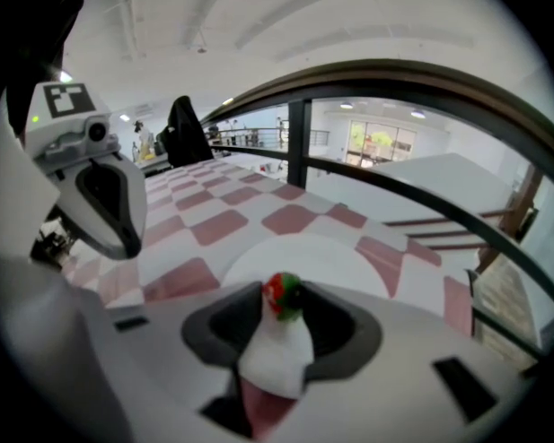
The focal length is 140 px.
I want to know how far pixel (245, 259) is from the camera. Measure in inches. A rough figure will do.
Approx. 6 inches

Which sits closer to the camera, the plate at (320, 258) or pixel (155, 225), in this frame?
The plate at (320, 258)

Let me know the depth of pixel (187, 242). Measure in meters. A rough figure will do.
Approx. 0.17 meters

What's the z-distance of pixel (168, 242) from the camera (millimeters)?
Approx. 170 millimeters

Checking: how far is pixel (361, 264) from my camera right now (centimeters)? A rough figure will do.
Approx. 14 centimeters

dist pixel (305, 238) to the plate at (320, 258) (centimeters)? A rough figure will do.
Approx. 3 centimeters

